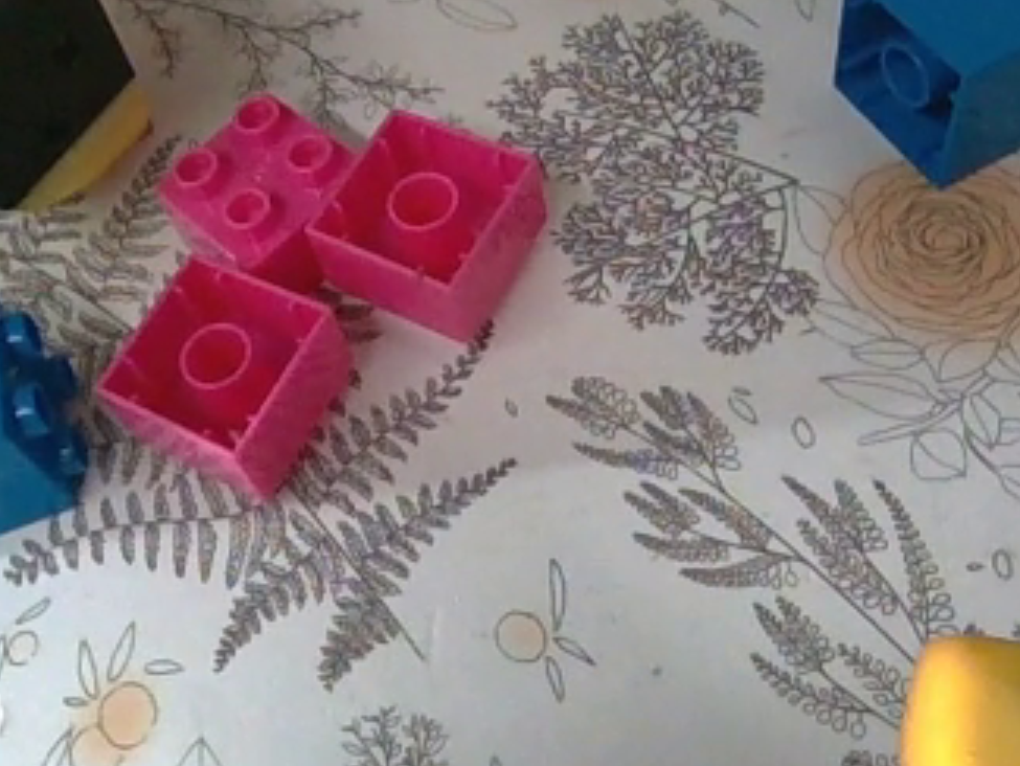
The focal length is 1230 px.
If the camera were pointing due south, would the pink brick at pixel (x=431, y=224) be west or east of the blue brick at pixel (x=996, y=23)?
east

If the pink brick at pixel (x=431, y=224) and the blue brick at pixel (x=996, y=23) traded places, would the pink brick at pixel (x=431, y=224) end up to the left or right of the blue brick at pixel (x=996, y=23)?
right

